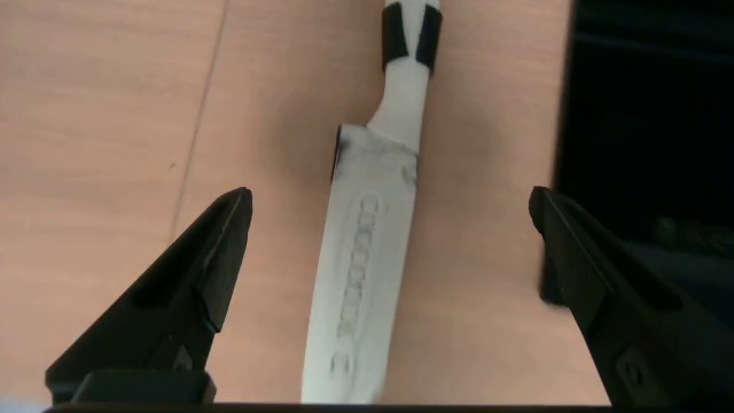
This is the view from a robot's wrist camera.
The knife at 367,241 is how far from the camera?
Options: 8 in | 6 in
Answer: 8 in
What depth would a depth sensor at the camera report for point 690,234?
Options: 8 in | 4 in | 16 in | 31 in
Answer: 8 in
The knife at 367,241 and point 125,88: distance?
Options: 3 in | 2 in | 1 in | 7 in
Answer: 7 in
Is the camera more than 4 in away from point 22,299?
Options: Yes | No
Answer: Yes
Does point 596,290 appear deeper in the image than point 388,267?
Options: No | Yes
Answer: No
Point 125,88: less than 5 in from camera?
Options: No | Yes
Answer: No
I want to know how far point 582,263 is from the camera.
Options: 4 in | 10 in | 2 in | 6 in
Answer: 4 in
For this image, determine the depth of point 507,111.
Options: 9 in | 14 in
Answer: 9 in
